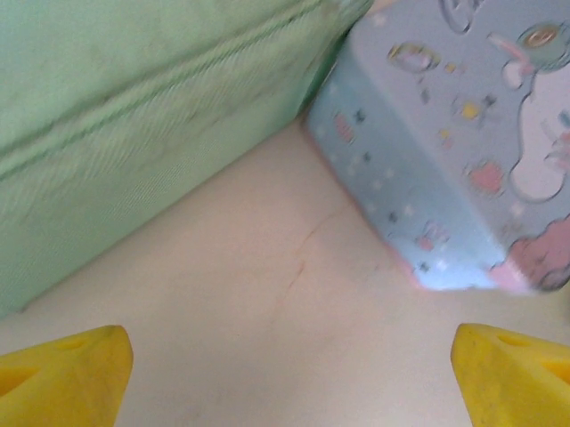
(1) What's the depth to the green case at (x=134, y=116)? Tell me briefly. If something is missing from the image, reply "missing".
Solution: Roughly 9.6cm.
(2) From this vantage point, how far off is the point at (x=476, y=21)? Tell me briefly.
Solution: The depth is 15.8cm.
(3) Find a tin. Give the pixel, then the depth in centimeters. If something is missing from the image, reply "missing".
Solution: (x=463, y=134), 14.1cm
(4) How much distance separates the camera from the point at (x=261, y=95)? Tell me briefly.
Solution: Roughly 13.1cm from the viewpoint.
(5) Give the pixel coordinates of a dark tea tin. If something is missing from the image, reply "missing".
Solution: missing
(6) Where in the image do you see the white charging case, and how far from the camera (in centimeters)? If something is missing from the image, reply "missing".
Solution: missing
